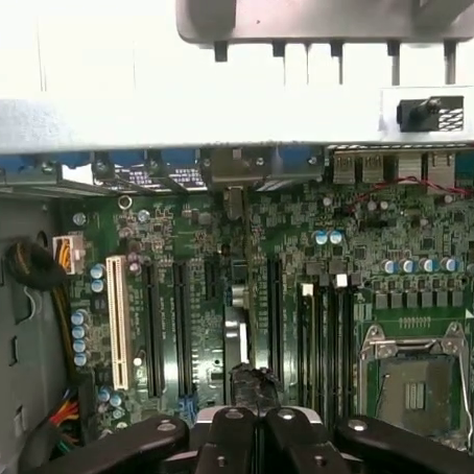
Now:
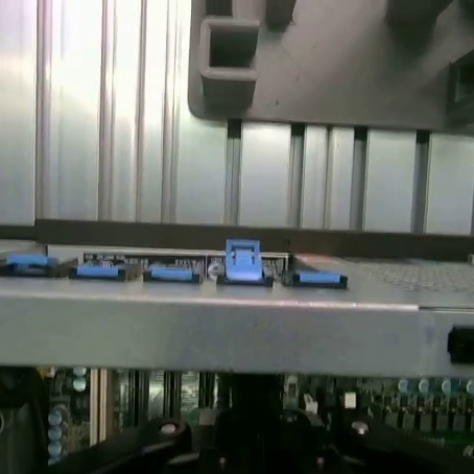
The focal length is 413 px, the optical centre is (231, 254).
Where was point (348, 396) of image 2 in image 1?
[339, 277]
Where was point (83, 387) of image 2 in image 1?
[100, 288]
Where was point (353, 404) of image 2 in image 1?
[344, 283]
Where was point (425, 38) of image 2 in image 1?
out of view
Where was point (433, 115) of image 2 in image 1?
[402, 23]
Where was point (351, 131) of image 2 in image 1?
[327, 43]
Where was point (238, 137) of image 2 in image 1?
[225, 56]
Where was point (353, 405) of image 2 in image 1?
[344, 284]
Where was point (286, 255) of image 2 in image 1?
hidden
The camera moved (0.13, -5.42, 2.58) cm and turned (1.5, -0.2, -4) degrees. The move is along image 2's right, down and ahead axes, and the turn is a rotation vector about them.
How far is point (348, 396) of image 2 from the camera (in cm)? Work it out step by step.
Same point in image 1: (339, 277)
Lens distortion: small
With the camera's turn undone = (339, 277) rotated by (-1.5, 0.2, 4) degrees = (339, 295)
Disparity in y = 295 − 396 = -101 px
Pixels from centre = 295 − 254 = 41 px
Depth = (focal length × move down − pixels from centre × move ahead) / disparity = (413 × (-5.42) − 41 × 2.58) / (-101) = (-2238.46 − 105.78) / (-101) = -2344.24 / (-101) = 23.2 cm
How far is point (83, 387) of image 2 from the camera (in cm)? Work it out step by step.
Same point in image 1: (100, 288)
Lens distortion: small
With the camera's turn undone = (100, 288) rotated by (-1.5, 0.2, 4) degrees = (99, 290)
Disparity in y = 290 − 387 = -97 px
Pixels from centre = 290 − 254 = 36 px
Depth = (focal length × move down − pixels from centre × move ahead) / disparity = (413 × (-5.42) − 36 × 2.58) / (-97) = (-2238.46 − 92.88) / (-97) = -2331.34 / (-97) = 24.0 cm
